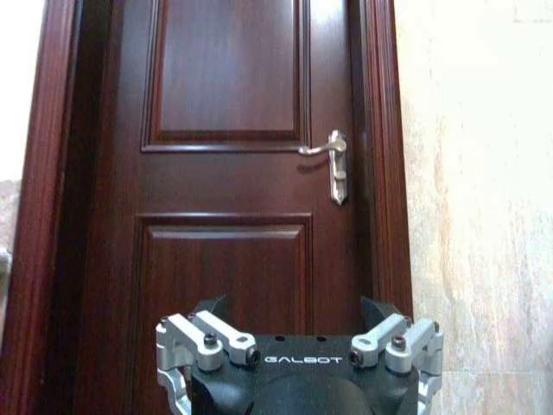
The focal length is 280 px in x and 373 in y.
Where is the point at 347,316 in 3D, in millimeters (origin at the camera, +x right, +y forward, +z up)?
(159, 663, -191)

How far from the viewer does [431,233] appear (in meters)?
0.60

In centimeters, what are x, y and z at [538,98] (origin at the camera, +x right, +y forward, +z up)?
(58.3, 63.2, 18.6)

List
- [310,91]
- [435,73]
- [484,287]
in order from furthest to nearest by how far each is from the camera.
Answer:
[310,91] → [435,73] → [484,287]

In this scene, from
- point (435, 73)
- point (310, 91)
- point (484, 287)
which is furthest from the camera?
point (310, 91)

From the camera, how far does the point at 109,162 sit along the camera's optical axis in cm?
70.9

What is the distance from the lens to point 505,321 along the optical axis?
0.57 meters

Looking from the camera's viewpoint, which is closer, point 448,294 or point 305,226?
point 448,294

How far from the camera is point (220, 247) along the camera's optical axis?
684mm

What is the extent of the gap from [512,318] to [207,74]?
0.82 meters

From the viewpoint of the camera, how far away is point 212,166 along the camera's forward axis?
2.334 feet

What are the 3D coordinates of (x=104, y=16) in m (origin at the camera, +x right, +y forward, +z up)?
(-0.472, 0.748, 0.384)

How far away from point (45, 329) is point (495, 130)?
100.2 cm

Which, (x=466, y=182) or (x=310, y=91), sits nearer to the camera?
(x=466, y=182)

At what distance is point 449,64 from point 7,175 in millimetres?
1002

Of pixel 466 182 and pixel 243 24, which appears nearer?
pixel 466 182

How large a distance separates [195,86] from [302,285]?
47.7cm

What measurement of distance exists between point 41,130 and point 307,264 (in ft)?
2.06

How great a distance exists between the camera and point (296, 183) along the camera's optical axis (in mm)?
705

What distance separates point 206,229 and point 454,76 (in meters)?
0.64

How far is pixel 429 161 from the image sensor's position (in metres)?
0.62

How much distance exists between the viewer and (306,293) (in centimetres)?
67.2

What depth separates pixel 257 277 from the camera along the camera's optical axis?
0.68 meters
